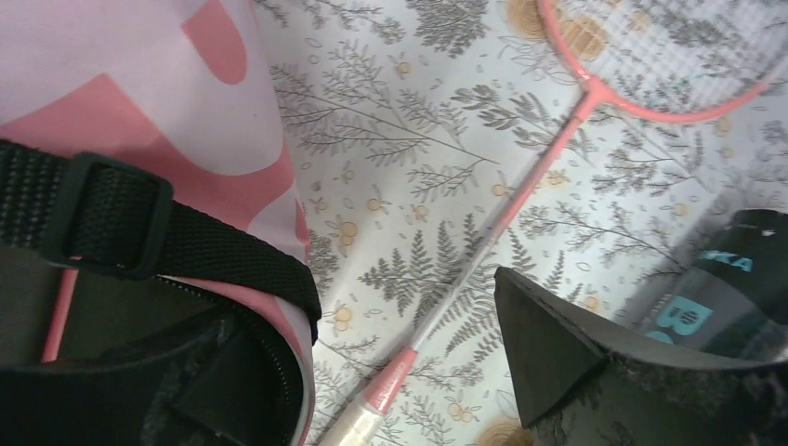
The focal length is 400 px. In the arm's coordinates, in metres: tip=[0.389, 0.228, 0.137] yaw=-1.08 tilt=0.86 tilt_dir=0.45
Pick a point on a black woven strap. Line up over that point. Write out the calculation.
Black woven strap: pixel (203, 250)
Going straight down, the gripper lands at: (388, 250)
Gap right in the picture ~ -0.044 m
Gap up in the picture ~ 0.015 m
Picture right, in the arm's axes = (cos(yaw), sin(yaw)) = (cos(-1.08), sin(-1.08)) = (0.471, -0.882)
Picture up, in the arm's axes = (-sin(yaw), cos(yaw)) = (0.882, 0.471)
Move = gap right * picture right + gap up * picture up = -0.044 * (0.471, -0.882) + 0.015 * (0.882, 0.471) = (-0.007, 0.046) m
New position = tip + move = (0.389, 0.228) + (-0.007, 0.046) = (0.382, 0.274) m
Length of the move = sqrt((-0.007)**2 + 0.046**2) = 0.047 m
Already lined up (within 0.02 m)? 0.047 >= 0.02, so no
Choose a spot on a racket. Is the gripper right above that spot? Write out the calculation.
Racket: pixel (671, 59)
Going straight down, the gripper lands at: (388, 250)
Gap right in the picture ~ 0.204 m
Gap up in the picture ~ 0.136 m
Picture right, in the arm's axes = (cos(yaw), sin(yaw)) = (cos(-1.08), sin(-1.08)) = (0.471, -0.882)
Picture up, in the arm's axes = (-sin(yaw), cos(yaw)) = (0.882, 0.471)
Move = gap right * picture right + gap up * picture up = 0.204 * (0.471, -0.882) + 0.136 * (0.882, 0.471) = (0.216, -0.116) m
New position = tip + move = (0.389, 0.228) + (0.216, -0.116) = (0.605, 0.112) m
Length of the move = sqrt(0.216**2 + (-0.116)**2) = 0.245 m
Lined up (within 0.02 m)? 0.245 >= 0.02, so no
